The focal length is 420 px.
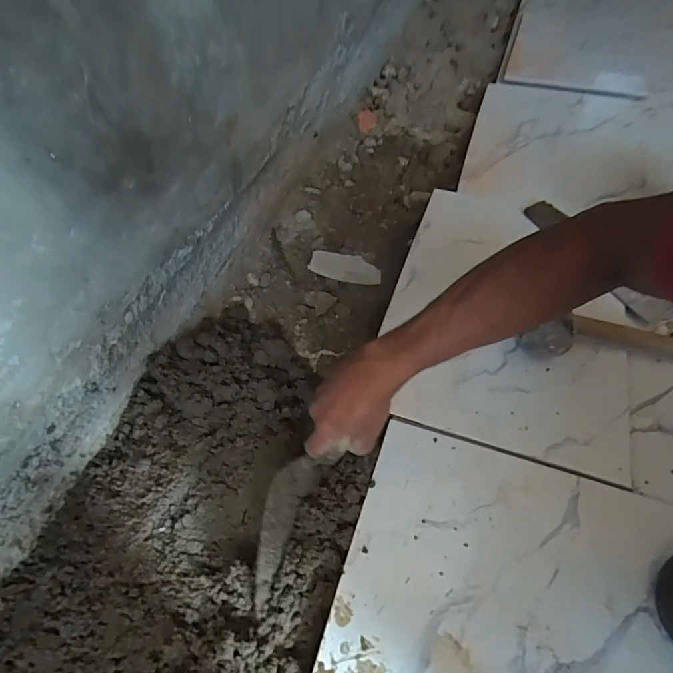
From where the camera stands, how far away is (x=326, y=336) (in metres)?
0.696

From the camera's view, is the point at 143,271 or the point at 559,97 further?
the point at 559,97

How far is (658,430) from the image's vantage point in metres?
0.540

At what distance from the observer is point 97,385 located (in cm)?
50.8

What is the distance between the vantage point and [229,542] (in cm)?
49.1

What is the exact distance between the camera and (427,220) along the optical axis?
0.777 m

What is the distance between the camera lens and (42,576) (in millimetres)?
469

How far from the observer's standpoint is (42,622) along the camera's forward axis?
43.9 cm

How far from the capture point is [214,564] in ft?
1.551

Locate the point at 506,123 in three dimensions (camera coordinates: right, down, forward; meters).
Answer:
(0.392, -0.493, 0.972)

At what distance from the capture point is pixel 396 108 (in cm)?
114.2

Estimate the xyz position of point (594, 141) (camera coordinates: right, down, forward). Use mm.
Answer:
(586, -443, 955)

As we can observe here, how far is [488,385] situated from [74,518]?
1.802 feet

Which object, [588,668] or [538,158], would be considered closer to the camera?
[588,668]

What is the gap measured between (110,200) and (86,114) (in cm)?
8.2

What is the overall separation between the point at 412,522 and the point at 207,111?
0.560m

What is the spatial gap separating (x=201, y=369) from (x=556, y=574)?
1.596ft

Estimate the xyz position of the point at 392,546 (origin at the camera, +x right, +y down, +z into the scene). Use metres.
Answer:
(0.061, 0.231, 0.461)

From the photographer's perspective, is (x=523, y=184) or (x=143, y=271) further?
(x=523, y=184)

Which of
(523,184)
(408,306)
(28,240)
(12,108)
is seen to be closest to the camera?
(12,108)

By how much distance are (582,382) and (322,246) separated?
48.7 cm

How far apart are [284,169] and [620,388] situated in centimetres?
69.6

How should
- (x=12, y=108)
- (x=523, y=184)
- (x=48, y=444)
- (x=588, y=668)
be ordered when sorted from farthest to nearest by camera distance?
(x=523, y=184) > (x=48, y=444) > (x=588, y=668) > (x=12, y=108)
